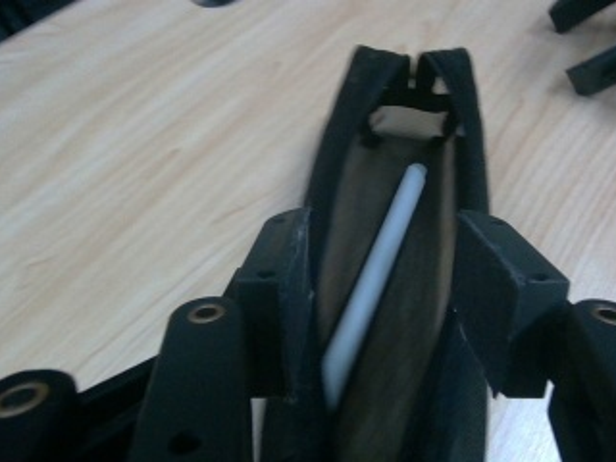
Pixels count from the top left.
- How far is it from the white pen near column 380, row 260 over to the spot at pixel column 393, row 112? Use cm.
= 10.6
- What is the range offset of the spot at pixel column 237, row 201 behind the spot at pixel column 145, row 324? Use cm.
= 3.3
